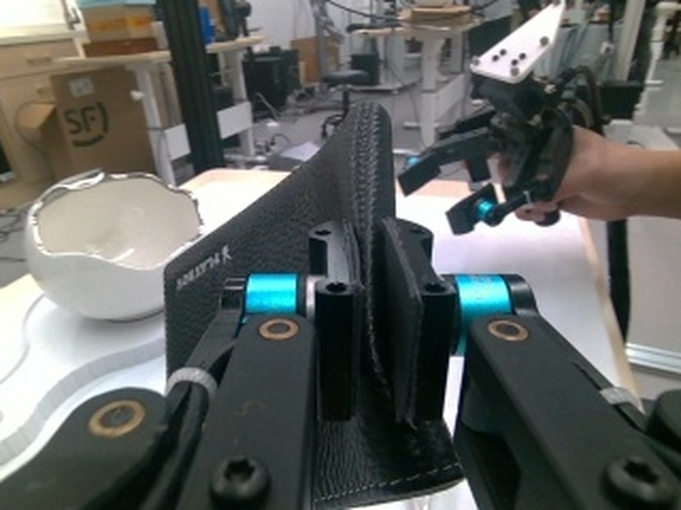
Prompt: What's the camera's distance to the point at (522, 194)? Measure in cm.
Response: ~33.6 cm

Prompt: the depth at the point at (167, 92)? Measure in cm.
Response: ~227.0 cm

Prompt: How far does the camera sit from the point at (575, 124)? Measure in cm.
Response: ~39.5 cm

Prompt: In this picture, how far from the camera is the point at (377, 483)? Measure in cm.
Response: ~10.0 cm

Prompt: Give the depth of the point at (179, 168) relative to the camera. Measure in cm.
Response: ~274.3 cm

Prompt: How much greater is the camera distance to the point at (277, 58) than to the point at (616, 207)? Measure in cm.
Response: ~334.7 cm

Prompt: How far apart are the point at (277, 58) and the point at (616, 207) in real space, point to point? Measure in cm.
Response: ~377.3 cm

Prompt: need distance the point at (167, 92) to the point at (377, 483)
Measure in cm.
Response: ~249.4 cm

